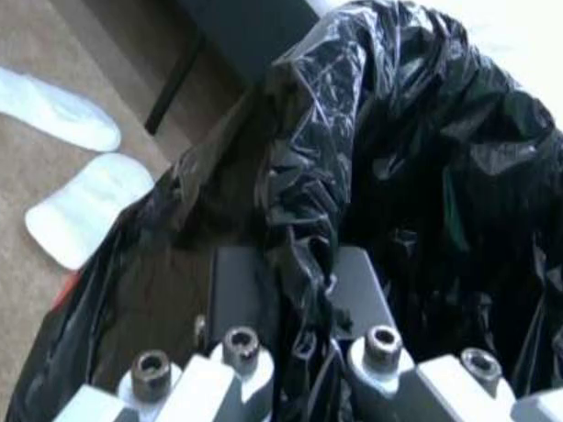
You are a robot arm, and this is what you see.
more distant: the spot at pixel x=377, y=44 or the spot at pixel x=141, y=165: the spot at pixel x=141, y=165
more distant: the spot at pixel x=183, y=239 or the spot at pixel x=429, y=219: the spot at pixel x=429, y=219
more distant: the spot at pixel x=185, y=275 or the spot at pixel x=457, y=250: the spot at pixel x=457, y=250
